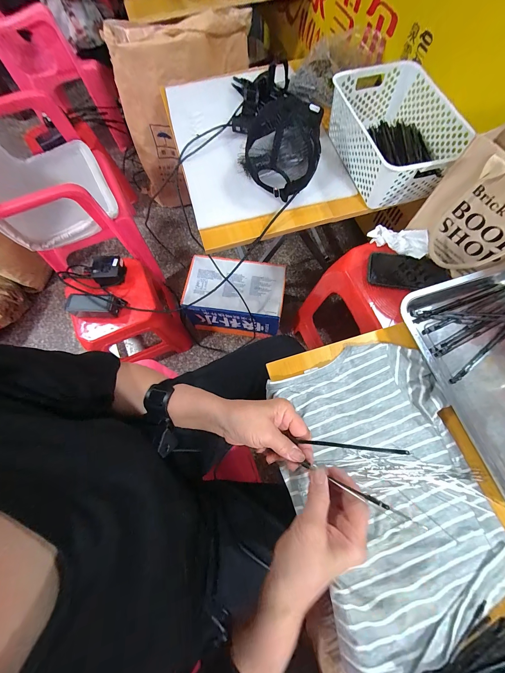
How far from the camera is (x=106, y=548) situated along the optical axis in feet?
0.680

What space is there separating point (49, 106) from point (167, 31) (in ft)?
1.339

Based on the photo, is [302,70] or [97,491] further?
[302,70]

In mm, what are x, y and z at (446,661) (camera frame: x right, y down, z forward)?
(222, 373, 296)

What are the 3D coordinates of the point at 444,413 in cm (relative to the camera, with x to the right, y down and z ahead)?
(29.2, 11.7, 39.3)

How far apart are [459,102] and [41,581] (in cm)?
191.8

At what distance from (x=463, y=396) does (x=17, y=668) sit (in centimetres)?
53.4

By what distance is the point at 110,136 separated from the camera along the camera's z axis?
3.875 feet

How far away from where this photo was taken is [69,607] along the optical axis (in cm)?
17.2

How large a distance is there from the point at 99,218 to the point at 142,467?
2.383ft

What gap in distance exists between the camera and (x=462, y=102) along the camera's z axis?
115.4 centimetres

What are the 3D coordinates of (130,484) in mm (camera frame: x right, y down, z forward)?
(-118, 143, 250)

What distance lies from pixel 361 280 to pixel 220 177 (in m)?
0.412

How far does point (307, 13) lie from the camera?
0.902 m

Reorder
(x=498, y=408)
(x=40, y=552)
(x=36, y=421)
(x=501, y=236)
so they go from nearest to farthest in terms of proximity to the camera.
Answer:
(x=40, y=552) < (x=36, y=421) < (x=498, y=408) < (x=501, y=236)

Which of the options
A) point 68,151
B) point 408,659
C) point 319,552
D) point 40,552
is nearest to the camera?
point 40,552

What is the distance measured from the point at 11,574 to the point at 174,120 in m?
0.925

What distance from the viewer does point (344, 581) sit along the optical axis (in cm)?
32.9

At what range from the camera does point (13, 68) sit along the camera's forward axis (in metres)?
1.041

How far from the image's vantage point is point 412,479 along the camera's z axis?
0.364 meters

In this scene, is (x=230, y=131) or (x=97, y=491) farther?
(x=230, y=131)

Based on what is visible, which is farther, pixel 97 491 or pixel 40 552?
pixel 97 491

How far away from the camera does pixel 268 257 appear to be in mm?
943
